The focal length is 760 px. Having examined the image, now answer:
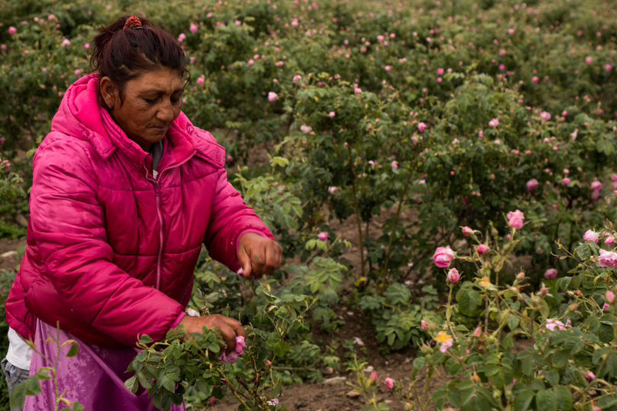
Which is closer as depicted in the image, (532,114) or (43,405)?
(43,405)

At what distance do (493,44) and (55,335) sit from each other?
5857 millimetres

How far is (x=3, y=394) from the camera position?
347 centimetres

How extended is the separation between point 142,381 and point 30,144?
14.2 ft

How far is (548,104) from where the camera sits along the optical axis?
6.43 metres

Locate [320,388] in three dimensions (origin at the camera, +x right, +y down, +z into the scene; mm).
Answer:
(59, 898, 3713)

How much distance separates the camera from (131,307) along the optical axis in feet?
6.04

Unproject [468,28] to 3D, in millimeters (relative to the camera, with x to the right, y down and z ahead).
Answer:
(1567, -1734, 7418)

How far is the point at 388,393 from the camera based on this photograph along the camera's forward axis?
3.66 meters

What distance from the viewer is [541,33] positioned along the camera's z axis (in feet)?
28.2

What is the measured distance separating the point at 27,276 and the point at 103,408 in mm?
433

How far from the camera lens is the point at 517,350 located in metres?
4.02

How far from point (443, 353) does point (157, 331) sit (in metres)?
0.69

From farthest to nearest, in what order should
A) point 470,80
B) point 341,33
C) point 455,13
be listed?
point 455,13 > point 341,33 > point 470,80

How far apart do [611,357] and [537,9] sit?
353 inches

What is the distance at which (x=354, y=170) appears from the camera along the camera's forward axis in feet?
13.4

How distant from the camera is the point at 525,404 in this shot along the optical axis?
5.25 feet

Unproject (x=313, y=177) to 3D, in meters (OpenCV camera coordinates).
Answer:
(0.03, -0.15, 4.02)

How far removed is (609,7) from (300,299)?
9.14m

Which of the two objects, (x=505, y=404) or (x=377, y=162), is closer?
(x=505, y=404)

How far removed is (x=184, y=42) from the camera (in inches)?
237

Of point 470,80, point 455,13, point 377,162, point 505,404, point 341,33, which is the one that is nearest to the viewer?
point 505,404
